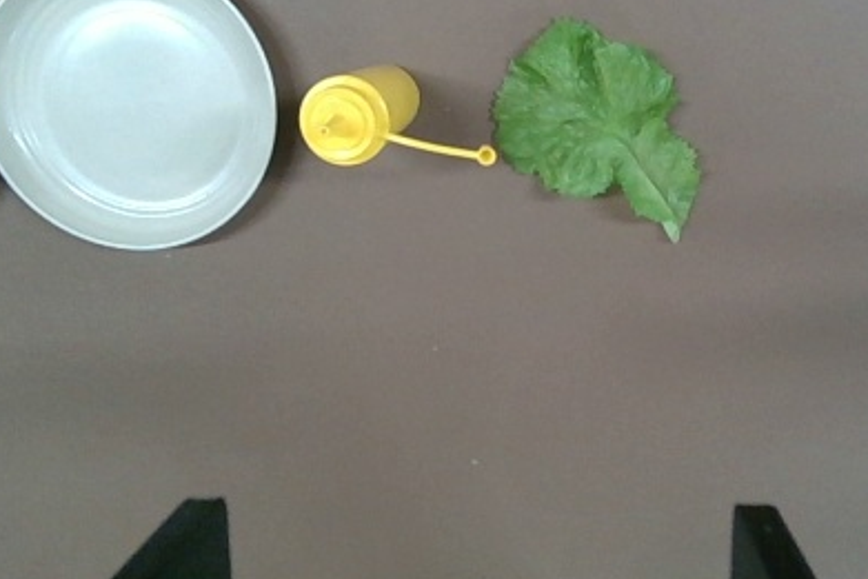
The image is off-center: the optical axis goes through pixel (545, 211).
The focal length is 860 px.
Question: Could you estimate the x, y, z coordinates of the green lettuce leaf relative to the camera? I'd like them in centimeters, and the axes are x right, y down, z forward.
Answer: (2.8, -7.3, 58.0)

